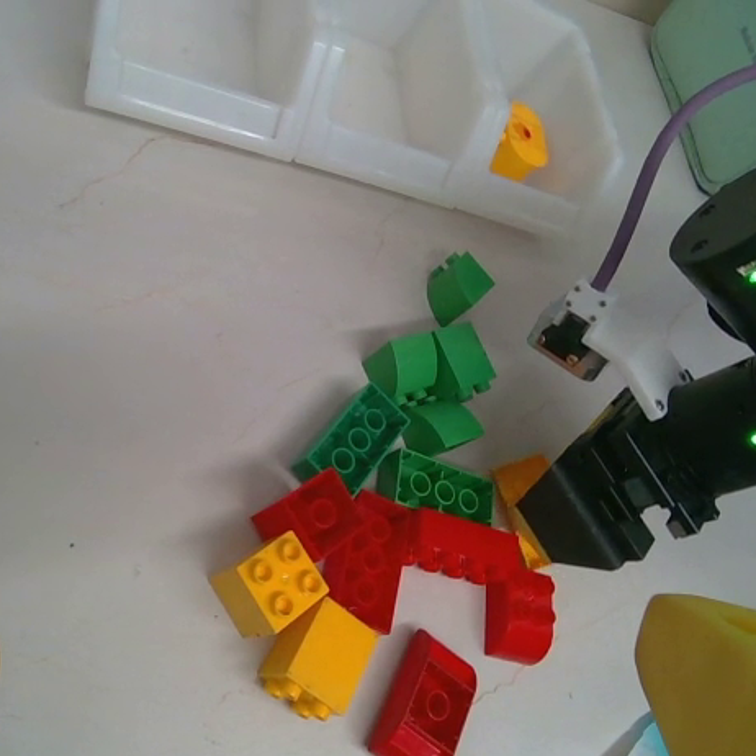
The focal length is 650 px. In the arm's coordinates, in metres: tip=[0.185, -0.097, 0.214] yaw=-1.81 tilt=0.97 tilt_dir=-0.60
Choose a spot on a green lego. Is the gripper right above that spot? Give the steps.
Green lego: at (362, 434)
Spot straight below the gripper: (87, 670)
Gap right in the image ≈ 0.120 m
Gap up in the image ≈ 0.113 m
Image right, in the arm's axes = (cos(yaw), sin(yaw)) = (cos(-1.81), sin(-1.81)) = (-0.237, -0.972)
Image up, in the arm's axes = (-sin(yaw), cos(yaw)) = (0.972, -0.237)
Move = gap right * image right + gap up * image up = 0.120 * (-0.237, -0.972) + 0.113 * (0.972, -0.237) = (0.081, -0.143) m
Target = tip + move = (0.185, -0.097) + (0.081, -0.143) = (0.266, -0.240) m
Length of the move = sqrt(0.081^2 + (-0.143)^2) = 0.164 m
Lined up (within 0.02 m)? 0.164 >= 0.02, so no
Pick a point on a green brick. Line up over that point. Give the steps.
Green brick: at (418, 481)
Spot straight below the gripper: (87, 670)
Gap right in the image ≈ 0.157 m
Gap up in the image ≈ 0.094 m
Image right, in the arm's axes = (cos(yaw), sin(yaw)) = (cos(-1.81), sin(-1.81)) = (-0.237, -0.972)
Image up, in the arm's axes = (-sin(yaw), cos(yaw)) = (0.972, -0.237)
Move = gap right * image right + gap up * image up = 0.157 * (-0.237, -0.972) + 0.094 * (0.972, -0.237) = (0.054, -0.175) m
Target = tip + move = (0.185, -0.097) + (0.054, -0.175) = (0.239, -0.272) m
Length of the move = sqrt(0.054^2 + (-0.175)^2) = 0.183 m
Lined up to begin with (within 0.02 m)? 0.183 >= 0.02, so no
